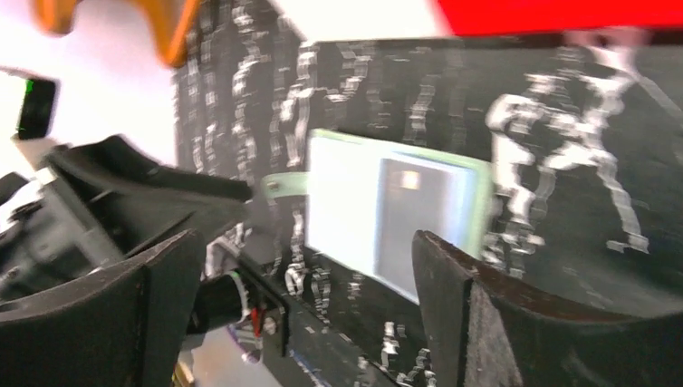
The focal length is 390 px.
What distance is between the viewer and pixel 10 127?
0.769 feet

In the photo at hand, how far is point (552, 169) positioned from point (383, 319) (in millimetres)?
169

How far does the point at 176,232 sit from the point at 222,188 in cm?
6.0

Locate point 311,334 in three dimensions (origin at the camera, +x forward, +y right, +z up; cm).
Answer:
(39.5, -3.1, -14.2)

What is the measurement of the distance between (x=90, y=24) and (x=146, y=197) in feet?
1.520

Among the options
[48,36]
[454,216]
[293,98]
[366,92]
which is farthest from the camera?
[48,36]

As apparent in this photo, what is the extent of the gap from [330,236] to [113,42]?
19.70 inches

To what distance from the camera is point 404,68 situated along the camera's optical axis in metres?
0.254

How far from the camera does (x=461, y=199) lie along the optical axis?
0.739ft

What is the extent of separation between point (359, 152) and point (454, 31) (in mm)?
116

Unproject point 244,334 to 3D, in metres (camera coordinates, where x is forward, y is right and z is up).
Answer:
(0.523, -0.131, -0.190)

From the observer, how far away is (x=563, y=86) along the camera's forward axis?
0.183 metres

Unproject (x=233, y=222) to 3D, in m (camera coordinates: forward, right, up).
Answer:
(0.258, -0.072, -0.019)

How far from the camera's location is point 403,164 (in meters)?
0.255

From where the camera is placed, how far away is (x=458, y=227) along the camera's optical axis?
0.228 meters

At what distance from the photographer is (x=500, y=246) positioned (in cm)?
21.9

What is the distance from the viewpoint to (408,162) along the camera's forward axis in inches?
9.90

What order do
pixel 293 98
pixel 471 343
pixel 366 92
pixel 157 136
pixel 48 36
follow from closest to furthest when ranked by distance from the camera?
pixel 471 343
pixel 366 92
pixel 293 98
pixel 48 36
pixel 157 136

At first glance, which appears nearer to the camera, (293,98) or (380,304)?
(380,304)

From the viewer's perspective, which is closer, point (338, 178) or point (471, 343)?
point (471, 343)

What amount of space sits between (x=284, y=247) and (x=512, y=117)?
0.268 metres

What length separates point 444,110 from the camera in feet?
0.771

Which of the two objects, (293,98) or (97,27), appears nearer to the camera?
(293,98)
